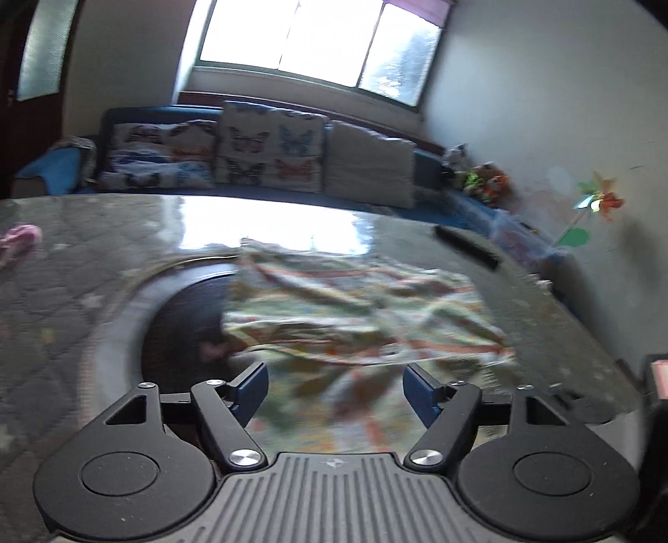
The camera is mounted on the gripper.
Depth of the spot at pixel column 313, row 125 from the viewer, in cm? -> 154 cm
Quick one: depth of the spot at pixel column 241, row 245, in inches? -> 14 in
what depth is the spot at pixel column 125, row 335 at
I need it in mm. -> 218 mm
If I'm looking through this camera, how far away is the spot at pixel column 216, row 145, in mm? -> 1427 mm
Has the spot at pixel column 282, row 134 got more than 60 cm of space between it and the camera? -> Yes
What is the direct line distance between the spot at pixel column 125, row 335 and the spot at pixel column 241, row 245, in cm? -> 18 cm
